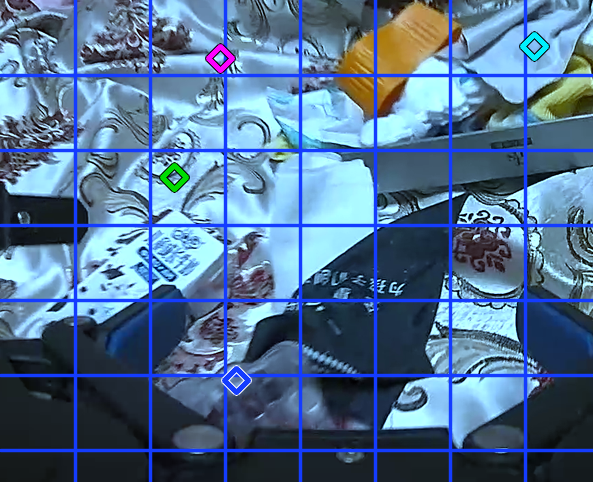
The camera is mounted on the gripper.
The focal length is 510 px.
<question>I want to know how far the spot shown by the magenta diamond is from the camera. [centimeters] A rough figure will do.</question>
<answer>About 56 centimeters from the camera.</answer>
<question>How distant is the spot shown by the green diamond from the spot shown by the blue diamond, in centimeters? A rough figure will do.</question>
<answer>27 centimeters</answer>
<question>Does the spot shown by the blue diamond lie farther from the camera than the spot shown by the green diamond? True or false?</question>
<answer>False</answer>
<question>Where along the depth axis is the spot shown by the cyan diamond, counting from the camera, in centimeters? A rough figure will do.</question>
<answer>About 25 centimeters.</answer>
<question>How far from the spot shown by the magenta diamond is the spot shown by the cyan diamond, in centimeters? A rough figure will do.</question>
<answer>39 centimeters</answer>
